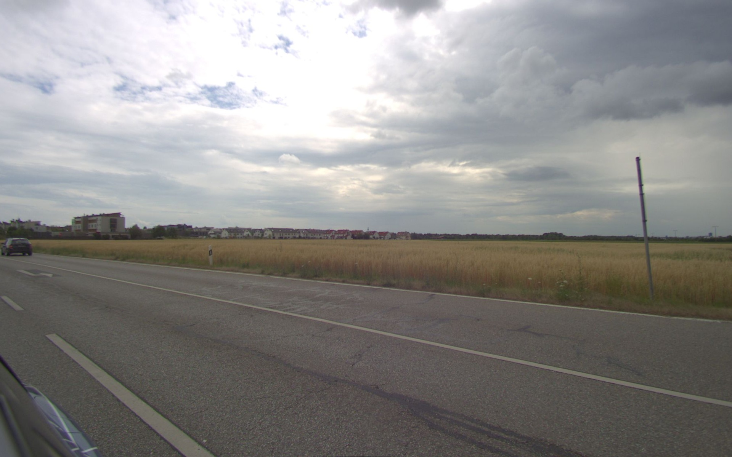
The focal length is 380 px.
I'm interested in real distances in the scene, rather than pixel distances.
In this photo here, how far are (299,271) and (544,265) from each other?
8.77 metres

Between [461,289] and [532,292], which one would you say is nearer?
[532,292]

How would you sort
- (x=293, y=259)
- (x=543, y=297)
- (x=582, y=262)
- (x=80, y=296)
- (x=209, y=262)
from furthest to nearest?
1. (x=209, y=262)
2. (x=293, y=259)
3. (x=582, y=262)
4. (x=80, y=296)
5. (x=543, y=297)

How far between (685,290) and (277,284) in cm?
1033

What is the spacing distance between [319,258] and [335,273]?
1.92 m

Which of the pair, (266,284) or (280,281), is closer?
(266,284)

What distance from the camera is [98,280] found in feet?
43.1

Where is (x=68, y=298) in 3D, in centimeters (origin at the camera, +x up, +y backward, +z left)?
(-168, -927, 710)

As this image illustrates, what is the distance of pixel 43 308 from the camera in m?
8.09

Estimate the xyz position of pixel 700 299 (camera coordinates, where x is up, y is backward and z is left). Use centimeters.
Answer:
(-156, -840, -751)

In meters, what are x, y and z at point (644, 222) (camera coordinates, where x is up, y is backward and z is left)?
(0.09, -7.75, -5.78)

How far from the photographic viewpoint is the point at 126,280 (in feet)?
43.3

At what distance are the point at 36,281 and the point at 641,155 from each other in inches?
713

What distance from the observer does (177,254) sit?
907 inches

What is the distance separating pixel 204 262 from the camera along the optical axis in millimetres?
19855

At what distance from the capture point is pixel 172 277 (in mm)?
13933

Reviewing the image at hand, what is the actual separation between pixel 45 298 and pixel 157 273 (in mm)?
6104

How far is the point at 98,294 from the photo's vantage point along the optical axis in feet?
32.5

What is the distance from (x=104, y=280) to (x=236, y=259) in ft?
19.4

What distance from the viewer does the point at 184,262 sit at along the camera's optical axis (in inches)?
780

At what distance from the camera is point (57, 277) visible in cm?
1468

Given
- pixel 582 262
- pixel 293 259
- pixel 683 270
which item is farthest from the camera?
pixel 293 259

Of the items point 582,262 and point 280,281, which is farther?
point 280,281
